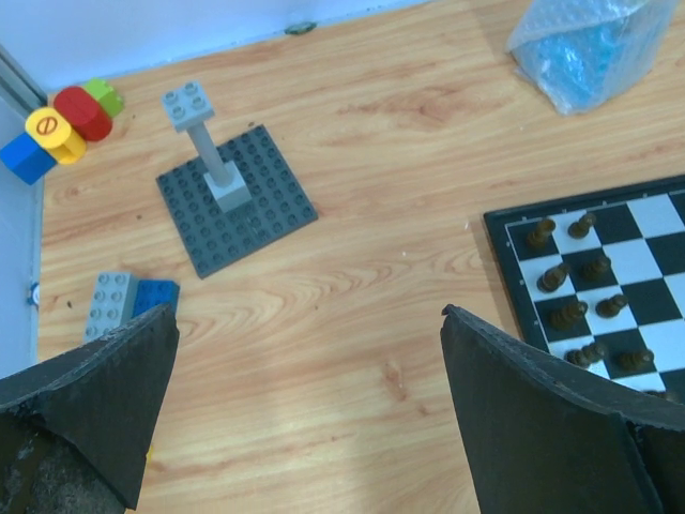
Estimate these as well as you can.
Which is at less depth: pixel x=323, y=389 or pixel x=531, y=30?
Pixel x=323, y=389.
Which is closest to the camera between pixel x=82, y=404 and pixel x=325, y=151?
Pixel x=82, y=404.
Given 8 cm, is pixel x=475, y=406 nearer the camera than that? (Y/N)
N.
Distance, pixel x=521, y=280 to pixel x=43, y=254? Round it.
~47 cm.
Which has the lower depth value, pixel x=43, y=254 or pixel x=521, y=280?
Pixel x=521, y=280.
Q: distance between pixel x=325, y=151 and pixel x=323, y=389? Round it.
~24 cm.
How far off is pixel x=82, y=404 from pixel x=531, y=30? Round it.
~51 cm.
